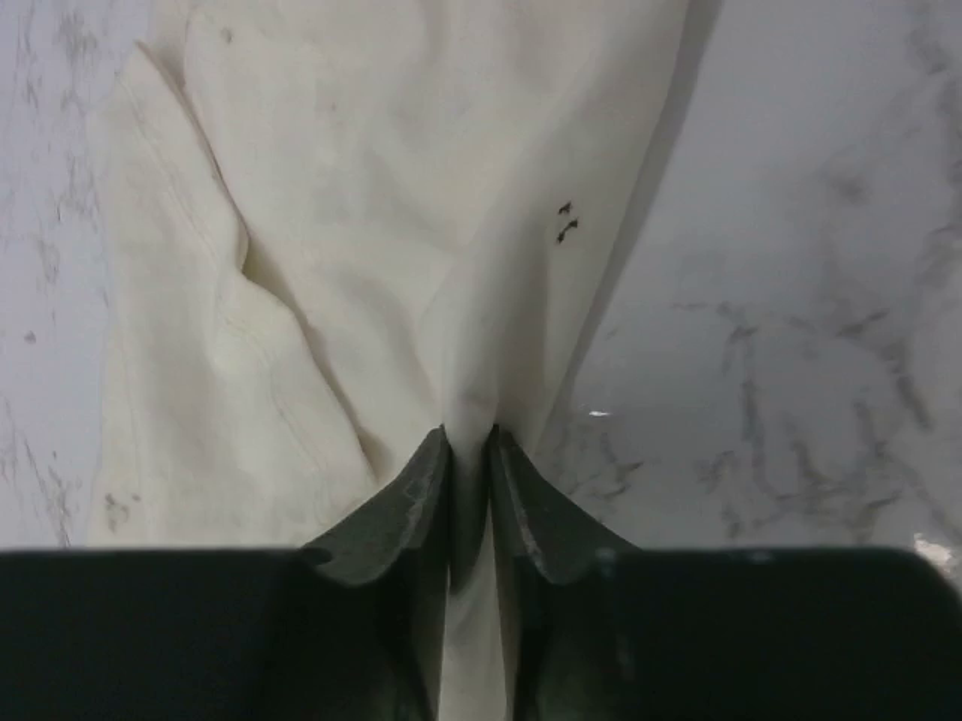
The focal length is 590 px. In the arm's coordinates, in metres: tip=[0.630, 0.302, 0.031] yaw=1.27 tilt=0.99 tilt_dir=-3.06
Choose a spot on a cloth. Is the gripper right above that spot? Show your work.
Cloth: pixel (363, 196)
Where the gripper would land: (480, 442)
Gap right in the picture ≈ -0.034 m
Gap up in the picture ≈ 0.069 m
Picture right, in the arm's axes = (cos(yaw), sin(yaw)) = (cos(1.27), sin(1.27)) = (0.296, 0.955)
Picture up, in the arm's axes = (-sin(yaw), cos(yaw)) = (-0.955, 0.296)
Move = gap right × picture right + gap up × picture up = -0.034 × (0.296, 0.955) + 0.069 × (-0.955, 0.296) = (-0.076, -0.012) m
Goal = tip + move = (0.630, 0.302) + (-0.076, -0.012) = (0.554, 0.290) m
Distance to move = √((-0.076)² + (-0.012)²) = 0.077 m
Lined up (within 0.02 m)? 0.077 ≥ 0.02, so no
